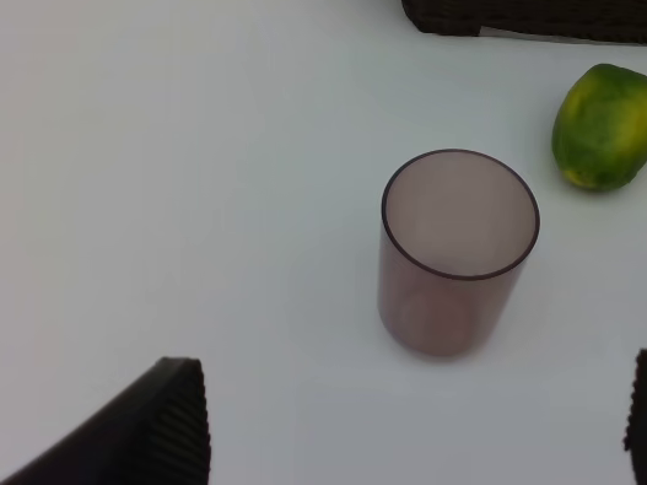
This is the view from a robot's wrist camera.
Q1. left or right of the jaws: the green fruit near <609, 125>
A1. Right, I think.

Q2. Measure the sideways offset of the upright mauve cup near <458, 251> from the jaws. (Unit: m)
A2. It comes to 0.029 m right.

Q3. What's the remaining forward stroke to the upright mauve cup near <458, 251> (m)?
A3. About 0.242 m, forward only.

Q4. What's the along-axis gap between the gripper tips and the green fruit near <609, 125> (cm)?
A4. About 30.7 cm.

